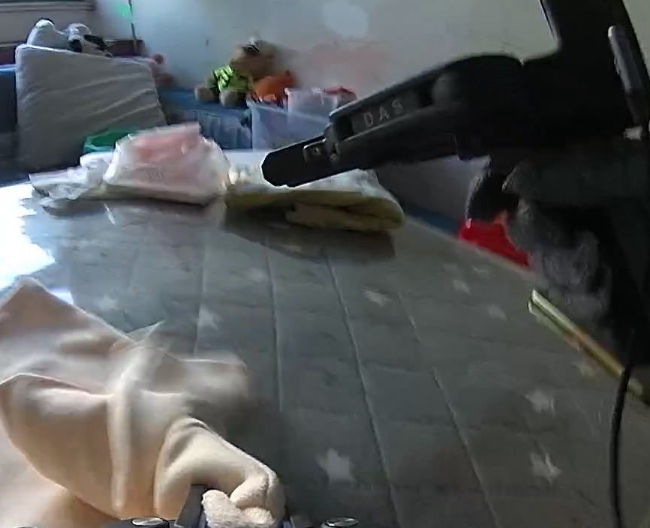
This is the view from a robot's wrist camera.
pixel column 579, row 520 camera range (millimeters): 258
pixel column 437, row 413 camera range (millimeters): 324
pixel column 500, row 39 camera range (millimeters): 1602
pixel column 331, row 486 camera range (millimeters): 254
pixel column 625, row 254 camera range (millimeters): 210
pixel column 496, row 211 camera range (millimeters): 239
